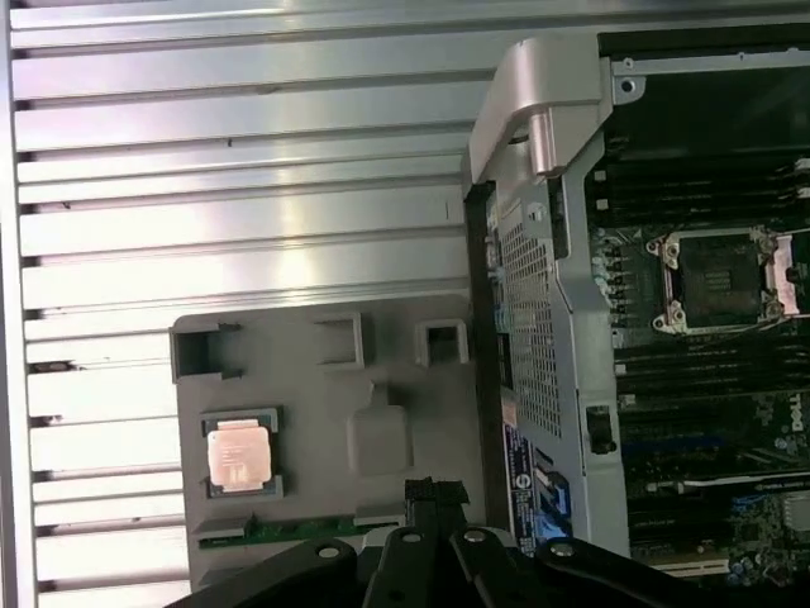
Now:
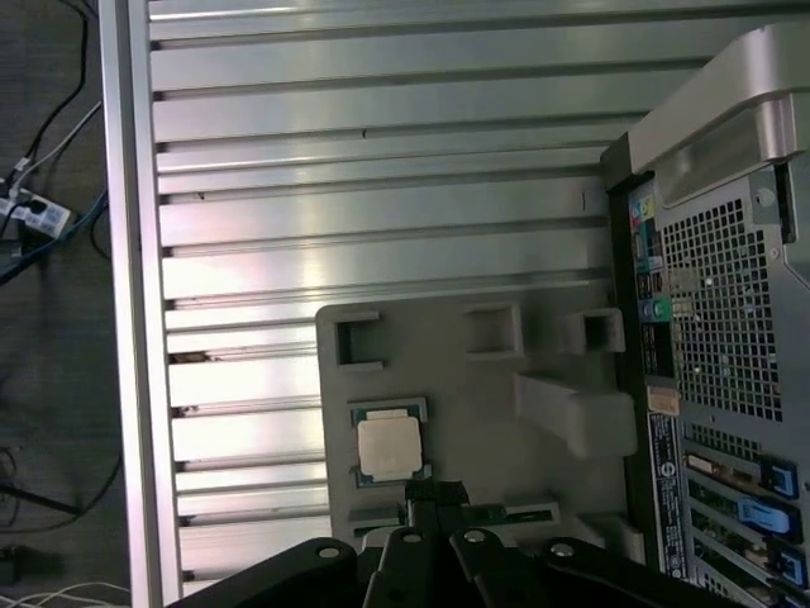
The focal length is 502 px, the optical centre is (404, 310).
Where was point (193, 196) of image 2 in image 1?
[57, 206]
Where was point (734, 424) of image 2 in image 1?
[540, 440]
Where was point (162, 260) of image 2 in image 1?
[22, 270]
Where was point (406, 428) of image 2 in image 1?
[256, 438]
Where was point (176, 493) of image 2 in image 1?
[34, 503]
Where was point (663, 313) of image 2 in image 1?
[506, 324]
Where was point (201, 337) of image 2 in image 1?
[63, 347]
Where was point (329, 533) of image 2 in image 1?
[185, 543]
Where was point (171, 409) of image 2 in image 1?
[31, 419]
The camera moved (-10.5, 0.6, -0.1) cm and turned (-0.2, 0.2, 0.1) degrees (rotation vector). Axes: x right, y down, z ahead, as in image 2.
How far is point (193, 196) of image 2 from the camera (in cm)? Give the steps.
Match in image 1: (57, 206)
Lens distortion: small
Without the rotation = (57, 206) rotated by (0.2, -0.2, -0.1) degrees = (54, 205)
Parallax in x = 54 - 193 = -139 px
Pixels from centre = 54 - 404 = -350 px
Depth = (focal length * move right - pixels from centre * move ahead) / parallax = (502 * (-10.5) - (-350) * (-0.1)) / (-139) = (-5271 - 35) / (-139) = -5306 / (-139) = 38.2 cm
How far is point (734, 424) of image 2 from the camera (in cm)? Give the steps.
Match in image 1: (540, 440)
Lens distortion: small
Without the rotation = (540, 440) rotated by (0.2, -0.2, -0.1) degrees = (538, 438)
Parallax in x = 538 - 734 = -196 px
Pixels from centre = 538 - 404 = 134 px
Depth = (focal length * move right - pixels from centre * move ahead) / parallax = (502 * (-10.5) - 134 * (-0.1)) / (-196) = (-5271 - (-13.4)) / (-196) = -5257.6 / (-196) = 26.8 cm
